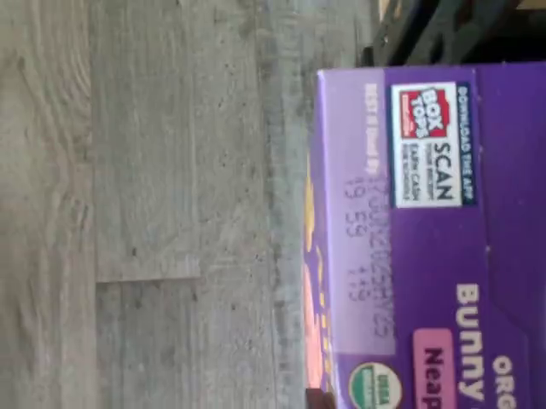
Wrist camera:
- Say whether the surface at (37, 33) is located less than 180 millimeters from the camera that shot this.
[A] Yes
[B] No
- [B]
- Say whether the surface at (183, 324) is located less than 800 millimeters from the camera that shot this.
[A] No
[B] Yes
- [B]
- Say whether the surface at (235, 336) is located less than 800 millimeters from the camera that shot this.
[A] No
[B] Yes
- [B]
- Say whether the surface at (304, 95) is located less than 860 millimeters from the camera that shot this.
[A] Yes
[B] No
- [A]
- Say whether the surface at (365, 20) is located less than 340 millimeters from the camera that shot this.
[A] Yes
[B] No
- [B]
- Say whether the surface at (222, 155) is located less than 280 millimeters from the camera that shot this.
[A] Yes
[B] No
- [B]
